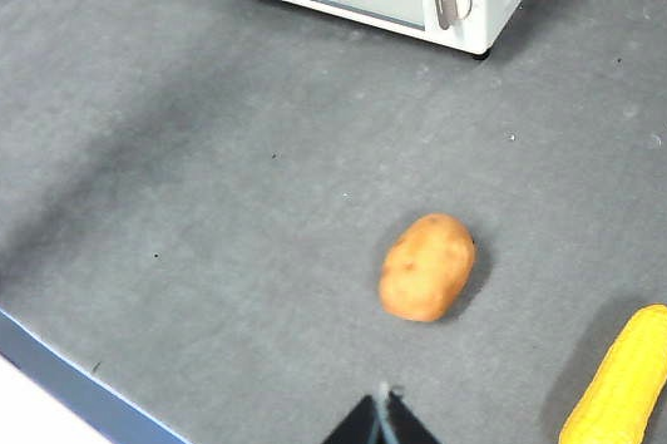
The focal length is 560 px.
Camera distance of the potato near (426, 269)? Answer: 40.9 cm
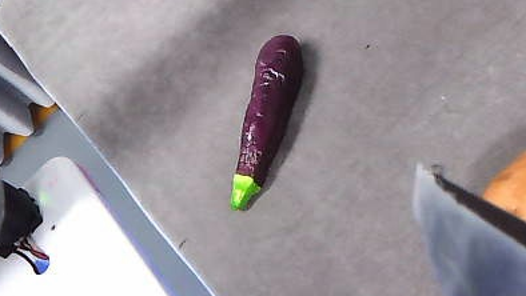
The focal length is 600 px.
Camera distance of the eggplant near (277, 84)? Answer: 54.4 cm
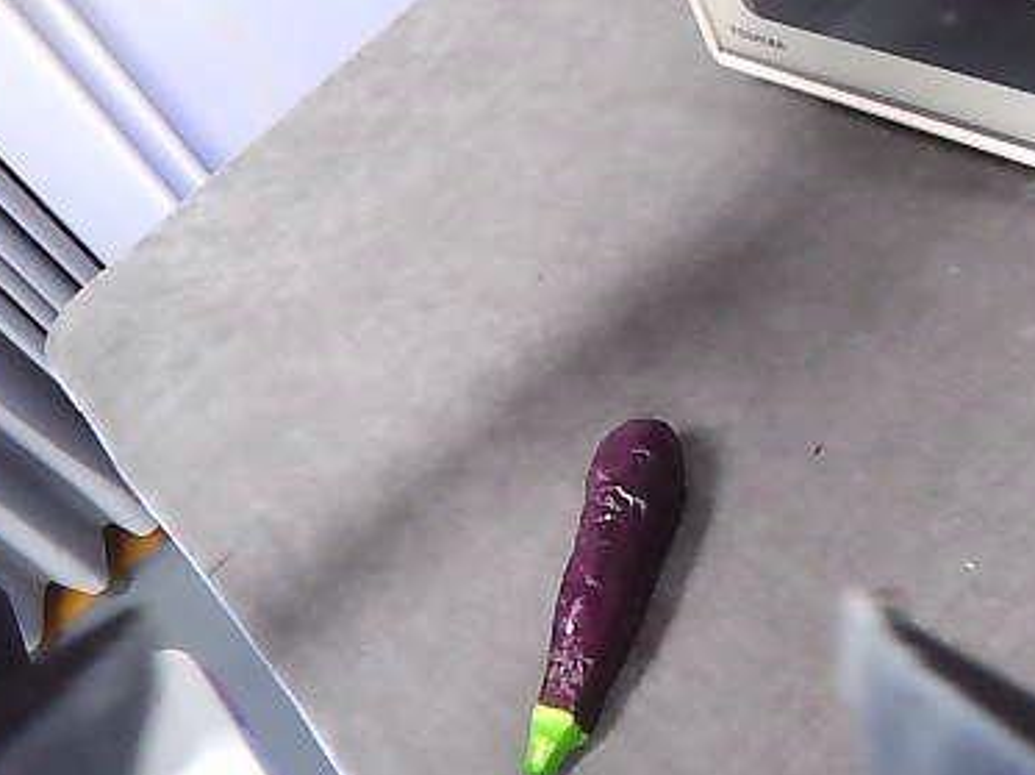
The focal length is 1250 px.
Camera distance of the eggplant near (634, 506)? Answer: 55.1 cm
